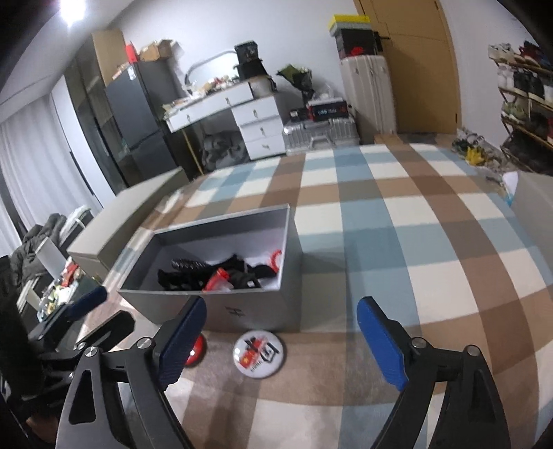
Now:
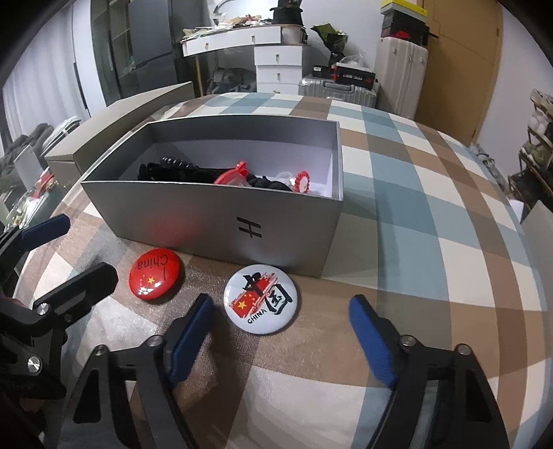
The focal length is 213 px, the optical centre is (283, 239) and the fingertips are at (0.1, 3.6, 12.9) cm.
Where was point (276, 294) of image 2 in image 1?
[267, 349]
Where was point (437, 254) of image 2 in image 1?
[406, 283]
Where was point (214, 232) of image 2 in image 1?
[217, 317]
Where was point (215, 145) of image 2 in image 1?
[209, 243]
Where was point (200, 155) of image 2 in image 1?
[201, 251]
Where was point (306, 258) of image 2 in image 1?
[283, 321]
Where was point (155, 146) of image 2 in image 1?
[164, 249]
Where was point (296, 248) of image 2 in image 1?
[273, 318]
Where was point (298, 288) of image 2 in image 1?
[283, 342]
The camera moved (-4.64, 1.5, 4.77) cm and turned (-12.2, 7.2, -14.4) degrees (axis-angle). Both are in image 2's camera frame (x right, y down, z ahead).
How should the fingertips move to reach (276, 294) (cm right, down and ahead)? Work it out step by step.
In image 1: (267, 349)
Lens distortion: too large to triangulate
Estimated depth ≈ 12.0 cm
Right of the camera = (x - centre x) × depth / focal length = (276 - 283) × 12.0 / 213 = -0.4 cm
Down from the camera = (y - centre y) × depth / focal length = (294 - 239) × 12.0 / 213 = 3.1 cm
From the fingertips = (right, down, depth) - fingertips = (-0.4, 3.1, 12.0) - (0.1, 3.6, 12.9) = (-0.5, -0.5, -0.9) cm
Would closing now pinch that exact spot? yes
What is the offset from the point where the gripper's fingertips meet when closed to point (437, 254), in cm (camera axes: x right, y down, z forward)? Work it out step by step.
In image 1: (406, 283)
Lens distortion: too large to triangulate
Estimated depth ≈ 14.4 cm
Right of the camera ≈ 12.9 cm
Down from the camera ≈ 1.2 cm
From the fingertips = (right, down, depth) - fingertips = (12.9, 1.2, 14.4) - (0.1, 3.6, 12.9) = (12.8, -2.4, 1.5) cm
Would closing now pinch that exact spot? no
